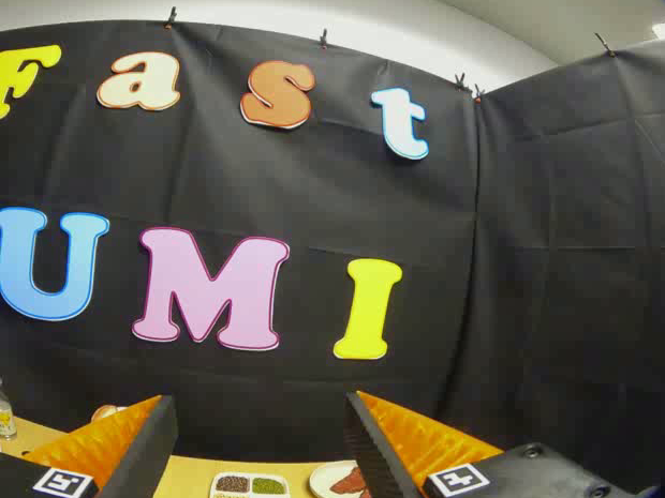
[request] Depth of the point at (452, 182) from the viewer? Measure in millimeters.
[reply] ~1060 millimeters
[request] Which one's nearer, the point at (131, 110) or the point at (232, 33)?
[reply] the point at (131, 110)
[request] I need to know which is nearer the camera, the point at (207, 129) or the point at (377, 164).
[reply] the point at (207, 129)
[request] At what distance from the camera does the point at (250, 416) appear? Measure in millimeters.
[reply] ~771 millimeters
[request] What distance is the point at (510, 335) from the camera at? Measure in millimeters.
[reply] ~880 millimeters
[request] Give the 3D distance separating the point at (510, 335) and the point at (131, 110). Measure in millimeters.
[reply] ~1272 millimeters
[request] Next, the distance between the point at (377, 164) and the point at (452, 182). Measure in millimeters.
[reply] ~282 millimeters
[request] Measure the straight-line distance from the point at (232, 33) to the point at (250, 416). Measure in millimeters.
[reply] ~1270 millimeters
